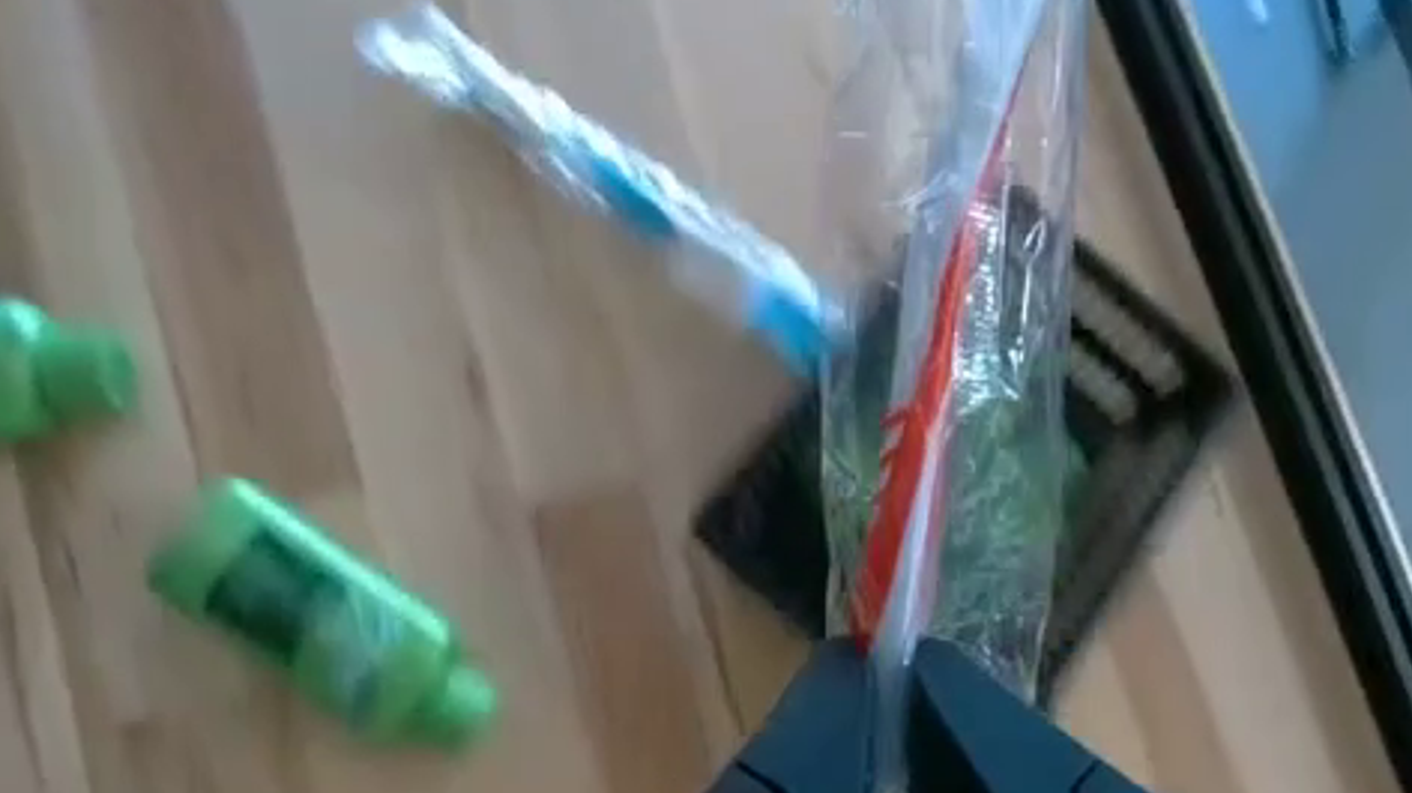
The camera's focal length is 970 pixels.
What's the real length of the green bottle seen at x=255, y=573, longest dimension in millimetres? 97
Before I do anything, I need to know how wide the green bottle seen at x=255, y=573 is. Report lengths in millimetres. 34
